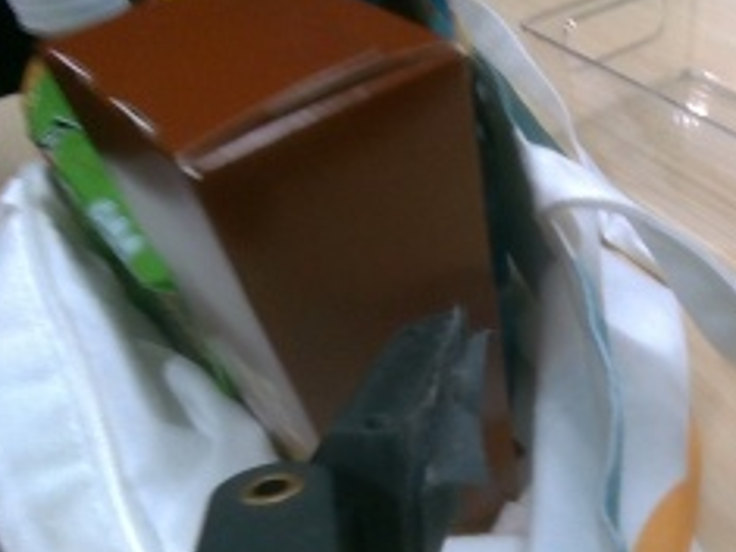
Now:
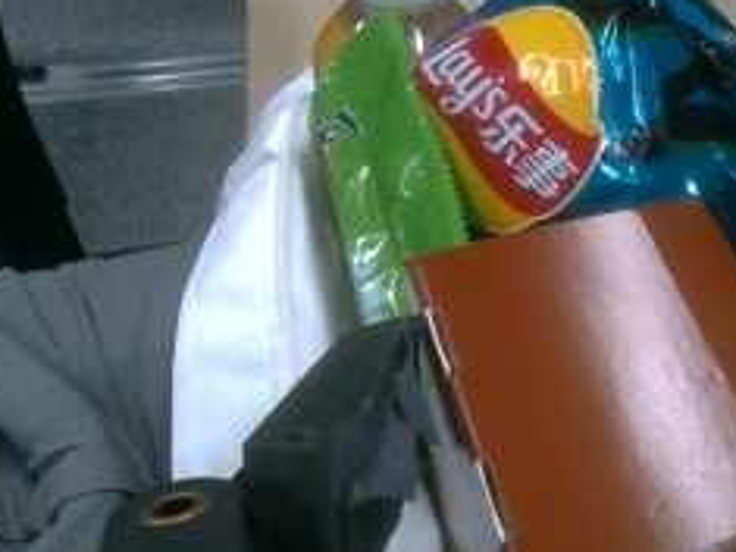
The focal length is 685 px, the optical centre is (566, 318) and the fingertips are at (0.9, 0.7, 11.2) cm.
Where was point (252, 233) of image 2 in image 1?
[7, 269]
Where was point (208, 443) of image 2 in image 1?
[5, 442]
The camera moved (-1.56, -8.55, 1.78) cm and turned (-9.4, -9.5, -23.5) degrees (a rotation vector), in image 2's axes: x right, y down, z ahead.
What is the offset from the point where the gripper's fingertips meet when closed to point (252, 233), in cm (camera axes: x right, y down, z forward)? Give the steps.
Same point in image 1: (7, 269)
Lens distortion: small
With the camera's turn undone = (7, 269) rotated by (9.4, 9.5, 23.5) degrees = (232, -19)
Disparity in y = -19 - 233 = -252 px
Pixels from centre = -19 - 318 = -337 px
Depth = (focal length * move down - pixels from centre * move ahead) / disparity = (685 * (-8.55) - (-337) * 1.78) / (-252) = (-5856.75 - (-599.86)) / (-252) = -5256.89 / (-252) = 20.9 cm
Right of the camera = (x - centre x) * depth / focal length = (252 - 566) * 20.9 / 685 = -9.6 cm
Down from the camera = (y - centre y) * depth / focal length = (233 - 318) * 20.9 / 685 = -2.6 cm
From the fingertips = (right, down, depth) - fingertips = (-9.6, -2.6, 20.9) - (0.9, 0.7, 11.2) = (-10.5, -3.3, 9.7) cm
Is that point where the fingertips would close? no
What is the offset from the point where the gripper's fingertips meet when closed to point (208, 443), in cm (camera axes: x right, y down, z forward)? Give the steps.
Same point in image 1: (5, 442)
Lens distortion: small
With the camera's turn undone = (5, 442) rotated by (9.4, 9.5, 23.5) degrees = (186, 136)
Disparity in y = 136 - 443 = -307 px
Pixels from centre = 136 - 318 = -182 px
Depth = (focal length * move down - pixels from centre * move ahead) / disparity = (685 * (-8.55) - (-182) * 1.78) / (-307) = (-5856.75 - (-323.96)) / (-307) = -5532.79 / (-307) = 18.0 cm
Right of the camera = (x - centre x) * depth / focal length = (208 - 566) * 18.0 / 685 = -9.4 cm
Down from the camera = (y - centre y) * depth / focal length = (443 - 318) * 18.0 / 685 = 3.3 cm
From the fingertips = (right, down, depth) - fingertips = (-9.4, 3.3, 18.0) - (0.9, 0.7, 11.2) = (-10.3, 2.6, 6.8) cm
Is that point where the fingertips would close? no
